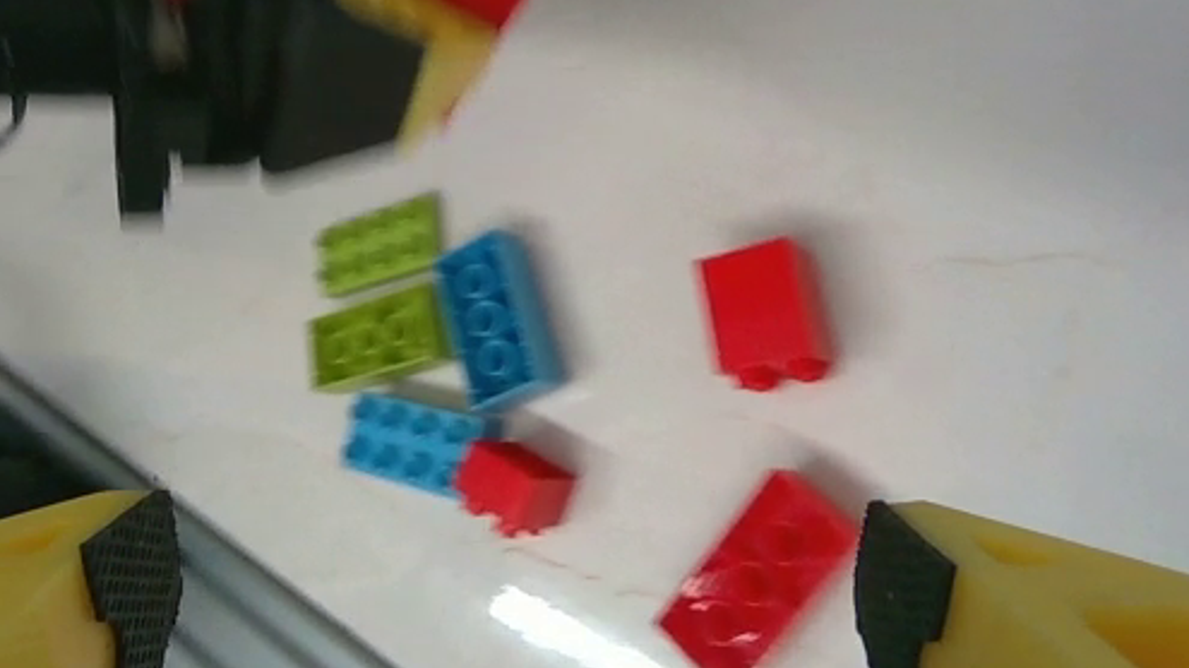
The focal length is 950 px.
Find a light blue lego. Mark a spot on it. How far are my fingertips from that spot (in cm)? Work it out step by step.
Where the fingertips would meet: pixel (518, 539), depth: about 9.4 cm
Light blue lego: pixel (409, 443), depth: about 37.1 cm
Forward = object depth - fingertip depth = 37.1 - 9.4 = 27.7 cm
Right of the fingertips: about -3.9 cm
Down from the fingertips: about 6.1 cm
Straight-line distance = sqrt(forward^2 + right^2 + down^2) = sqrt(27.7^2 + (-3.9)^2 + 6.1^2) = 28.6 cm
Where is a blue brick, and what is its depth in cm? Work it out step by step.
Position in the image: (496, 311)
Edge pixels: (451, 334), (543, 305)
Apparent size = sqrt((543 - 451)^2 + (334 - 305)^2) = 96 px
Physical size: about 3.8 cm
Depth = focal length * physical size / apparent size = 950 * 3.8 / 96 = 37.6 cm
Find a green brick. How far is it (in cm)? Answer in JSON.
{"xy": [383, 340], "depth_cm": 39.1}
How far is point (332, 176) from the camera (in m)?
0.454
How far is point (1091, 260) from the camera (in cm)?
27.6
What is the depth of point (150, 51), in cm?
20.3
